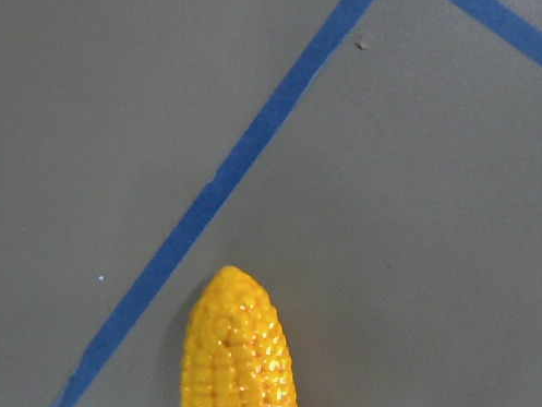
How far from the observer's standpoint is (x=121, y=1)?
0.601 ft

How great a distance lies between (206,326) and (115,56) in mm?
105

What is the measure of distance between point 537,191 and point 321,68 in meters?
0.091

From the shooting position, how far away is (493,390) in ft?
0.646

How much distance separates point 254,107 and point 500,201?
0.097 metres

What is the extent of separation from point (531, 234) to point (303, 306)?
0.088m

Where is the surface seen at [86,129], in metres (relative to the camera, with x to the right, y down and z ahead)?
(-0.070, -0.028, 0.188)

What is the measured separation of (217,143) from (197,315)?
0.064 metres

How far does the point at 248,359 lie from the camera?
17.4cm

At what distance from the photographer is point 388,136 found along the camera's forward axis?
0.187 meters

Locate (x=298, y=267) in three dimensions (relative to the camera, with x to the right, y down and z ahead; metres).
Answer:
(0.010, 0.024, 0.192)

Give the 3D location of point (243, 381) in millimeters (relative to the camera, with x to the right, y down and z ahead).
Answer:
(-9, 61, 173)

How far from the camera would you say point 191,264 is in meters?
0.193

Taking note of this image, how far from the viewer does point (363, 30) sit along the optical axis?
7.24 inches

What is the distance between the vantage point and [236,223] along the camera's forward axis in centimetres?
19.1

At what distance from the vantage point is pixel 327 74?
0.608 feet

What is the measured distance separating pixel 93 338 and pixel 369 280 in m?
0.109

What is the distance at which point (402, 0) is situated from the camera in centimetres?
18.3
